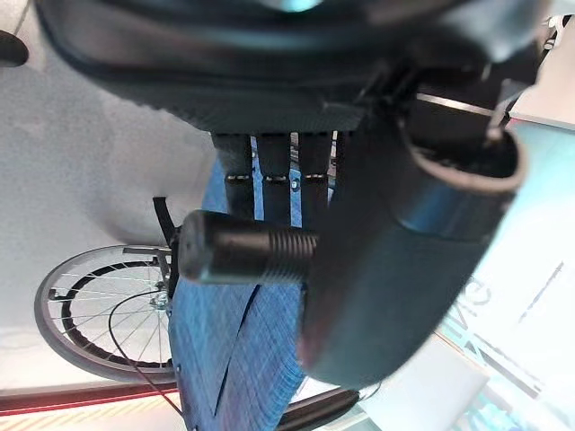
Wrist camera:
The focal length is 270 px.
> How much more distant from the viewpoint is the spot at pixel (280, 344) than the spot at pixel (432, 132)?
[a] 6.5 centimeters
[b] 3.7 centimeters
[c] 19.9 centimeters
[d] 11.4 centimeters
c
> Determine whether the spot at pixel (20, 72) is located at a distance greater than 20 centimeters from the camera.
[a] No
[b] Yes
b
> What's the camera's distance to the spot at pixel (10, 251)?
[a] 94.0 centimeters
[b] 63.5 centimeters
b
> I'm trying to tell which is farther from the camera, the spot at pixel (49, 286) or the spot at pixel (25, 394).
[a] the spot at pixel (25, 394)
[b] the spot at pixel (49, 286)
a
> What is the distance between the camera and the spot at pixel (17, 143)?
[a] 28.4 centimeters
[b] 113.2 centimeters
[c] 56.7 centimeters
c
